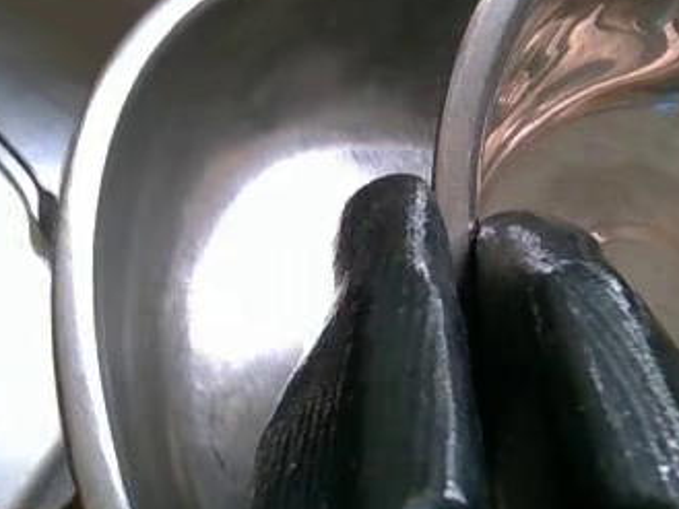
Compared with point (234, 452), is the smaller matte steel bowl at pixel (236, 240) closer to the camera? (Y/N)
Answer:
N
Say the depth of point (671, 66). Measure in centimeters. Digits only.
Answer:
15.1
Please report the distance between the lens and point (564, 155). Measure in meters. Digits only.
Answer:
0.157
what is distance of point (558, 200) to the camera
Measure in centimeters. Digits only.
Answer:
15.7
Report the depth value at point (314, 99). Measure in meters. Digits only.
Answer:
0.167
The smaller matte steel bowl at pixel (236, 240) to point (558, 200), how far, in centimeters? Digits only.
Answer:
6.1
